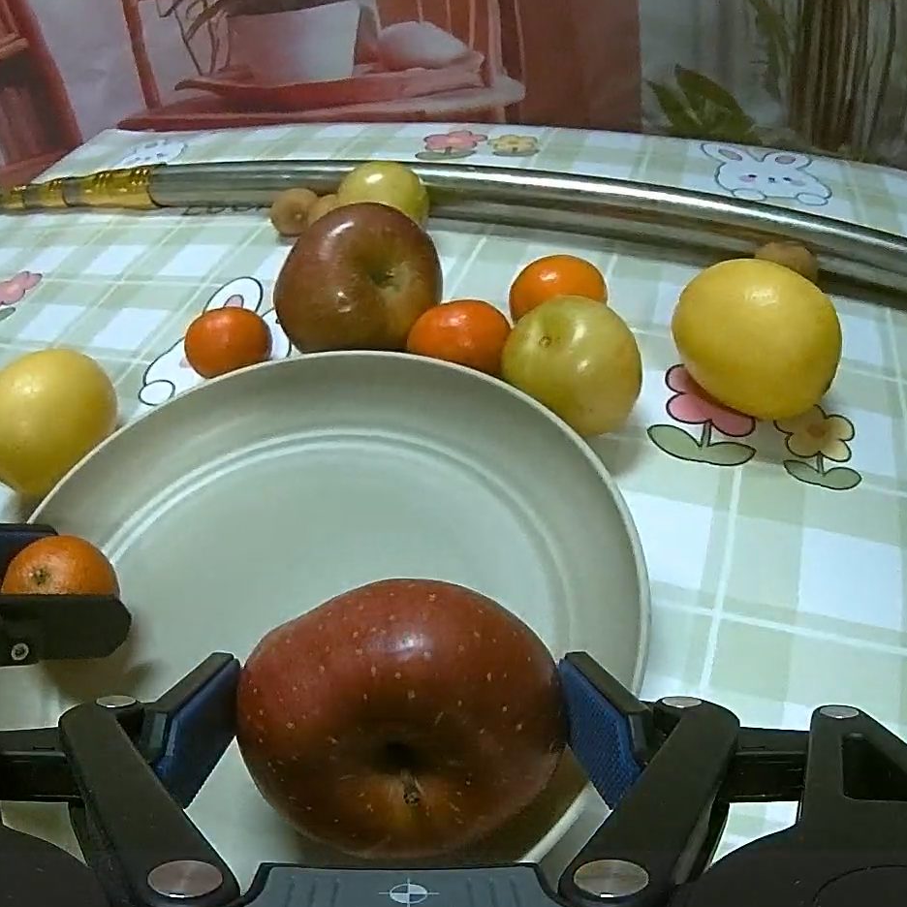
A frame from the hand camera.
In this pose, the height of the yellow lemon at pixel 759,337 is 50 millimetres.
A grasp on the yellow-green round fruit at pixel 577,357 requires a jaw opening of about 47 millimetres.
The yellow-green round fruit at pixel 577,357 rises 43 millimetres from the table.
